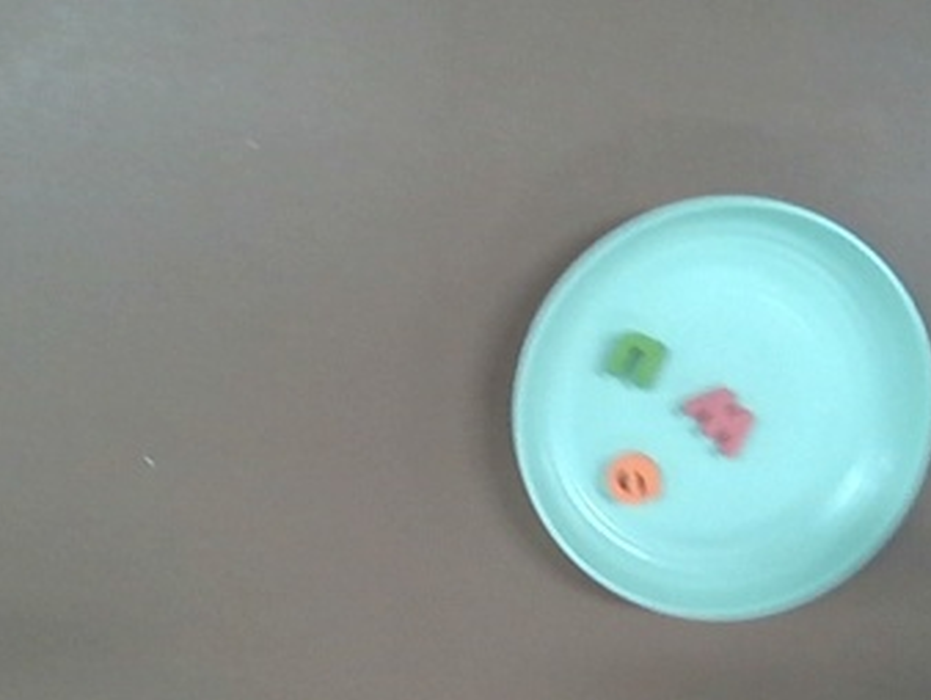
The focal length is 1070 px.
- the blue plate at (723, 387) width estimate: 19.7 centimeters
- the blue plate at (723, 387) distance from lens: 51.5 centimeters
